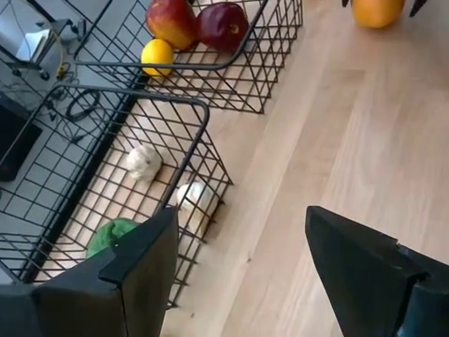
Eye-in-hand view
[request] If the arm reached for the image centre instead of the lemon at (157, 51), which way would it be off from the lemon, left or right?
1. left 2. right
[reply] 2
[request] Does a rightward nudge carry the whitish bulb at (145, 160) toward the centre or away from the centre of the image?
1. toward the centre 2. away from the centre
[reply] 1
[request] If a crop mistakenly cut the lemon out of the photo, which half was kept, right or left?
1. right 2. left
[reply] 1
